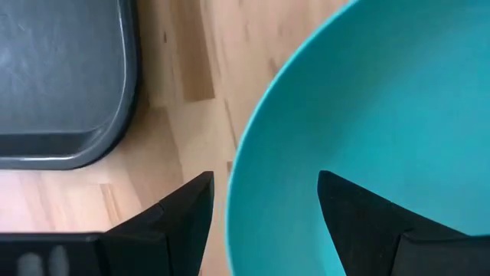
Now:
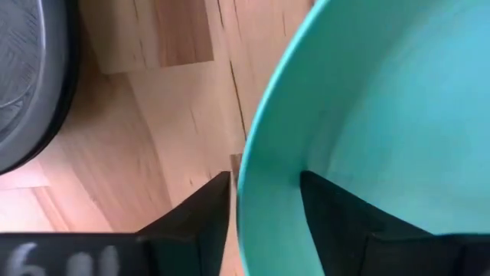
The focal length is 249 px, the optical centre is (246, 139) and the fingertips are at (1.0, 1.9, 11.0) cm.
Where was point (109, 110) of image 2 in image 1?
[153, 134]
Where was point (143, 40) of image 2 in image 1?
[176, 87]
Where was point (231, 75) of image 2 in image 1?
[225, 108]
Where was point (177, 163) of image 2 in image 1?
[192, 169]
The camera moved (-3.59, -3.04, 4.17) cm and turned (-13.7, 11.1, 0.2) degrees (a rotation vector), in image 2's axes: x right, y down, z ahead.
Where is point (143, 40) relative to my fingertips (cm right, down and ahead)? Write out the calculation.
In image 1: (176, 87)
Lens distortion: small
With the camera's turn undone = (176, 87) rotated by (13.7, -11.1, -0.2) degrees = (110, 13)
Parallax in x = 110 - 143 = -33 px
Pixels from centre = 110 - 246 = -136 px
Depth = (focal length × move right - pixels from centre × move ahead) / parallax = (249 × (-3.59) - (-136) × 4.17) / (-33) = (-893.91 - (-567.12)) / (-33) = -326.79 / (-33) = 9.9 cm
Right of the camera = (x - centre x) × depth / focal length = (143 - 246) × 9.9 / 249 = -4.1 cm
Down from the camera = (y - centre y) × depth / focal length = (40 - 139) × 9.9 / 249 = -3.9 cm
From the fingertips = (right, down, depth) - fingertips = (-4.1, -3.9, 9.9) - (1.0, 1.9, 11.0) = (-5.1, -5.8, -1.1) cm
Between the fingers? no
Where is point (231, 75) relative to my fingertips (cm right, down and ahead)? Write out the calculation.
In image 1: (225, 108)
Lens distortion: small
With the camera's turn undone = (225, 108) rotated by (13.7, -11.1, -0.2) degrees = (172, 42)
Parallax in x = 172 - 231 = -59 px
Pixels from centre = 172 - 246 = -74 px
Depth = (focal length × move right - pixels from centre × move ahead) / parallax = (249 × (-3.59) - (-74) × 4.17) / (-59) = (-893.91 - (-308.58)) / (-59) = -585.33 / (-59) = 9.9 cm
Right of the camera = (x - centre x) × depth / focal length = (231 - 246) × 9.9 / 249 = -0.6 cm
Down from the camera = (y - centre y) × depth / focal length = (75 - 139) × 9.9 / 249 = -2.5 cm
From the fingertips = (right, down, depth) - fingertips = (-0.6, -2.5, 9.9) - (1.0, 1.9, 11.0) = (-1.6, -4.4, -1.1) cm
Between the fingers? no
